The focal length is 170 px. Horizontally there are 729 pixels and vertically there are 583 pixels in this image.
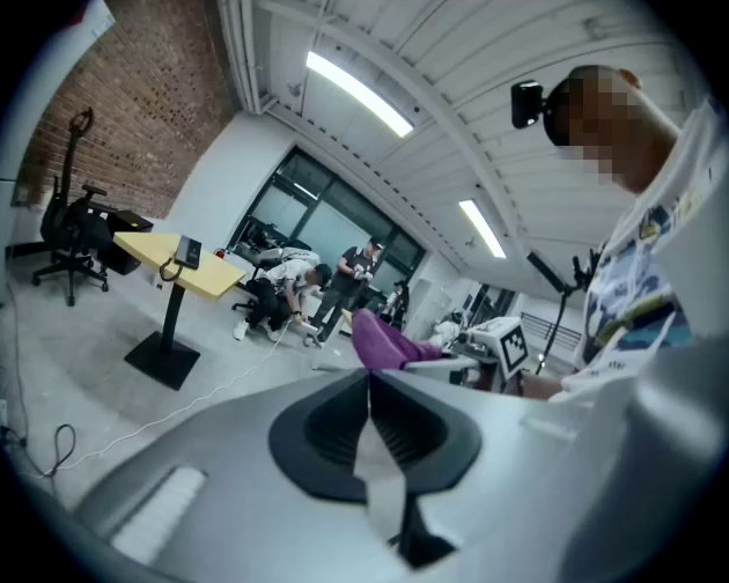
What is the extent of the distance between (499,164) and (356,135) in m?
1.90

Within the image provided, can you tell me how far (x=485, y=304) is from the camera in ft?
16.28

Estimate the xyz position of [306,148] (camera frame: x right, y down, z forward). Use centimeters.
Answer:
(-99.3, -241.7, 235.8)

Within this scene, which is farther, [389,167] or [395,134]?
[389,167]

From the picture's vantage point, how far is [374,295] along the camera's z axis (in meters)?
3.67

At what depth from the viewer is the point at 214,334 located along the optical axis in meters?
1.26

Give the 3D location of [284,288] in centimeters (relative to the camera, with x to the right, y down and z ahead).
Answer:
(-82.1, -2.7, 168.8)

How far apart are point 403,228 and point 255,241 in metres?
2.88

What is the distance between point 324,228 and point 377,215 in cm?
113.0

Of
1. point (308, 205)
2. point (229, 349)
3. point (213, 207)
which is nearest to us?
point (229, 349)

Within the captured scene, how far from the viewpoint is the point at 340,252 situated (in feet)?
10.53

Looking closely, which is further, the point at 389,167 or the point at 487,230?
the point at 389,167

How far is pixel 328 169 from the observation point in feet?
8.97

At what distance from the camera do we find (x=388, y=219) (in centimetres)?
345.6

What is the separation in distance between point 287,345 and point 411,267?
3051 mm

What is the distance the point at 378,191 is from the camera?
281.0cm

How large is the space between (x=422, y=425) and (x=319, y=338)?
250.3 cm

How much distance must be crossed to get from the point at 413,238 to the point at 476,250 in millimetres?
1351

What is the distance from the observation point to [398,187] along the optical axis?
2729 mm

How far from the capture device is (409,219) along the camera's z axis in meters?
3.17

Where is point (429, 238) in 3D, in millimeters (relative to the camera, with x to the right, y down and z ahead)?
(1386, -1114, 3470)

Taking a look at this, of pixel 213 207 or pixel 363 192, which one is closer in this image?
pixel 213 207

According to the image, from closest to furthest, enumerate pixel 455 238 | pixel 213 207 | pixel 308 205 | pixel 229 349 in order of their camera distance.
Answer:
pixel 229 349 < pixel 213 207 < pixel 308 205 < pixel 455 238
